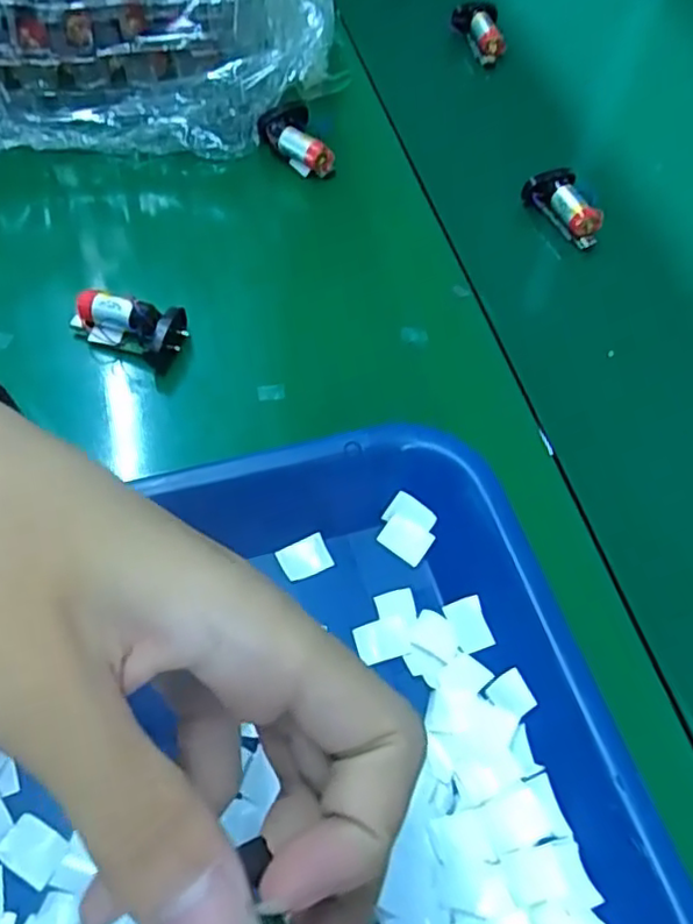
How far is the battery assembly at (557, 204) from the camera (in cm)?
41.1
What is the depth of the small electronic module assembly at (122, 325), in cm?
33.2
